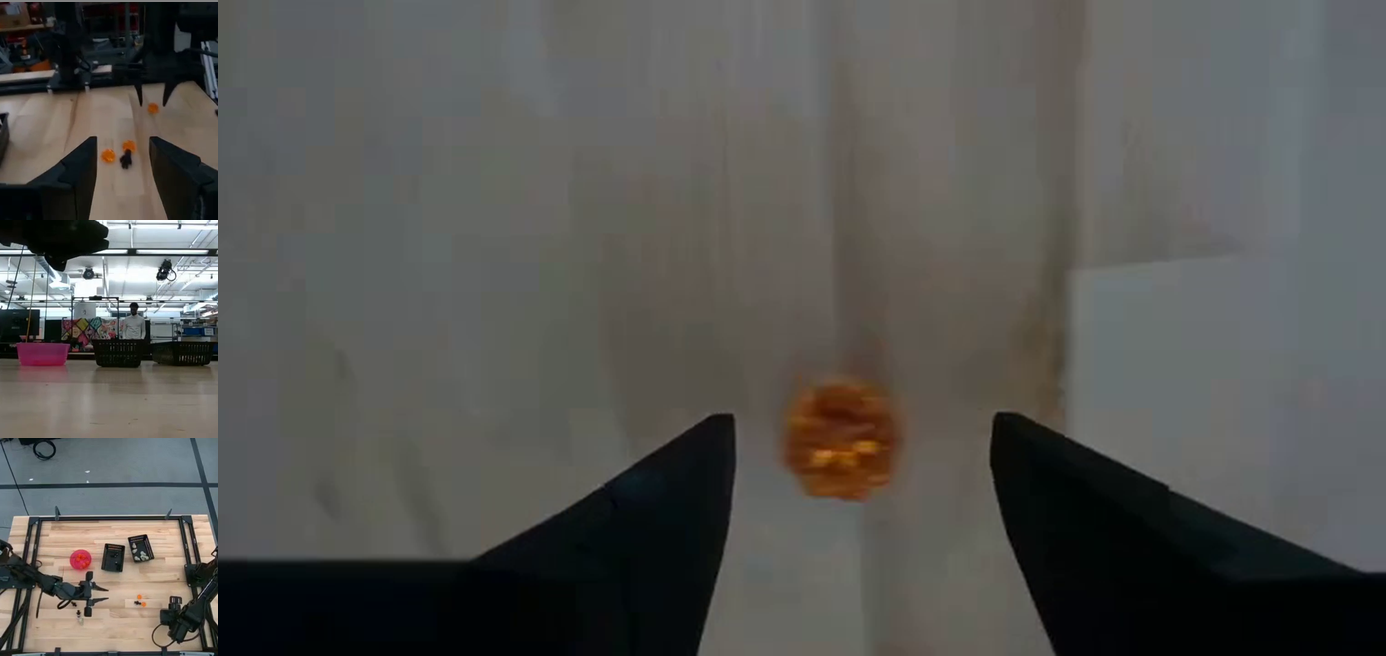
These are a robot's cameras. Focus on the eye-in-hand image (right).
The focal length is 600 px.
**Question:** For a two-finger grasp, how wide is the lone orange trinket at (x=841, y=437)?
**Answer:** It measures about 0.022 meters.

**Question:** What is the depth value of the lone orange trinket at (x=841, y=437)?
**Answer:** Somewhere near 0.114 meters.

